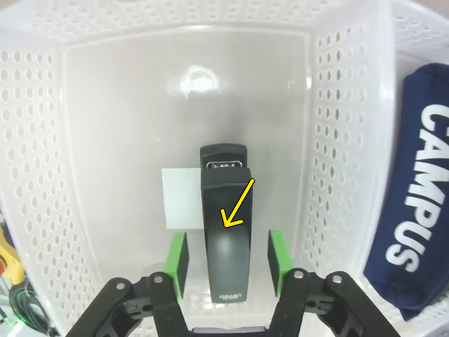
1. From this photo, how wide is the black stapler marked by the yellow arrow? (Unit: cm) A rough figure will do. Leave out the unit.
3
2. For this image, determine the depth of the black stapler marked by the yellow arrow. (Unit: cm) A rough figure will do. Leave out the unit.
14
